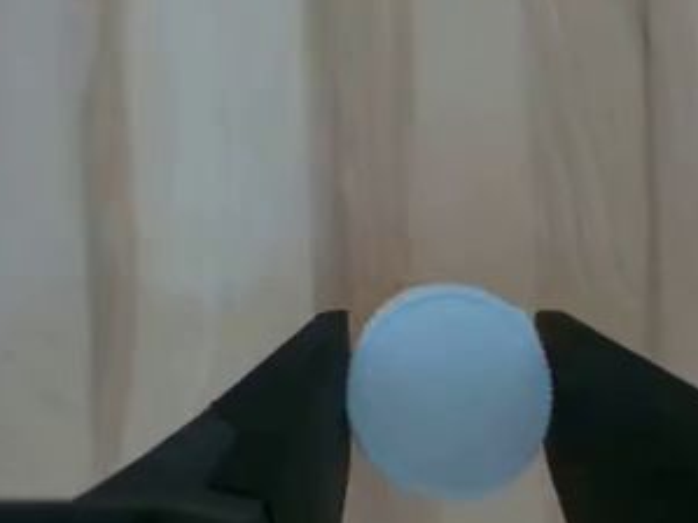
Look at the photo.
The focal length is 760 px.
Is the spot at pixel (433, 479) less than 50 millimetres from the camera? no
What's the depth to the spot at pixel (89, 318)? Approximately 159 millimetres.
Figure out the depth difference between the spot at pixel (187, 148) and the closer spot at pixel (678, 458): It's 93 millimetres deeper.
